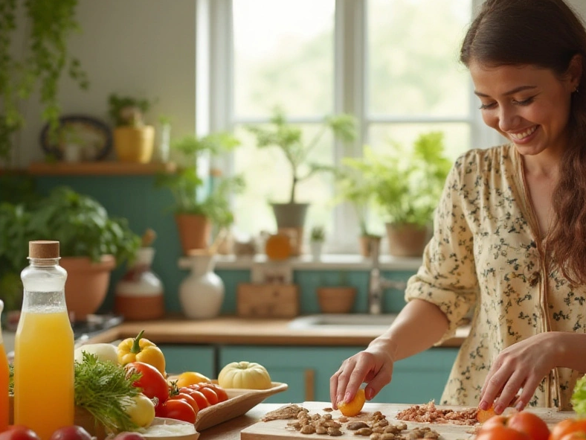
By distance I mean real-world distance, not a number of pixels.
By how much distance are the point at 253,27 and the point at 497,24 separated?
2.59 metres

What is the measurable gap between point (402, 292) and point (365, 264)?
0.66ft

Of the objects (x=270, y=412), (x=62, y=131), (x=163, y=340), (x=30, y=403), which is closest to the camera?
(x=30, y=403)

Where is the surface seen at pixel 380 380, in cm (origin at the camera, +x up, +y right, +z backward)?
(-31, 17, -178)

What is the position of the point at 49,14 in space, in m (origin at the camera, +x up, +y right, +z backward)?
(0.85, -1.00, -3.94)

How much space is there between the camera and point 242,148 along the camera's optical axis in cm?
432

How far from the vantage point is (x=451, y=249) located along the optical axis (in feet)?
7.02

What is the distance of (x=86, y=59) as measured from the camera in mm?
4103

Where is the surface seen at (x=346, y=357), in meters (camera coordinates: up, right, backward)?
(-0.48, 0.18, -3.22)

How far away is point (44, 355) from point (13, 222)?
2314 millimetres

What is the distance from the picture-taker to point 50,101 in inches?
156

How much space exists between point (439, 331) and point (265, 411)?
1.61 ft

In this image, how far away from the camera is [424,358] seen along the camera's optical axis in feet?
10.6

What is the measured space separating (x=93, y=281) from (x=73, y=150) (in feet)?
2.35

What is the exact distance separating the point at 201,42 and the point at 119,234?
0.98 meters

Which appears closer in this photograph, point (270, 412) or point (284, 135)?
point (270, 412)

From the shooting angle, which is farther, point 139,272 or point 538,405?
point 139,272

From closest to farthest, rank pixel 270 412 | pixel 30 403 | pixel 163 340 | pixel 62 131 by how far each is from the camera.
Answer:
pixel 30 403 → pixel 270 412 → pixel 163 340 → pixel 62 131

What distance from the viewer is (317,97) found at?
4270 millimetres

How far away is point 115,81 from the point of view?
409 centimetres

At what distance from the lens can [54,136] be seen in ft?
13.1

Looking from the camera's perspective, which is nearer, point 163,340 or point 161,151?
point 163,340

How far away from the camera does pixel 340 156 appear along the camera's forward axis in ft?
13.9
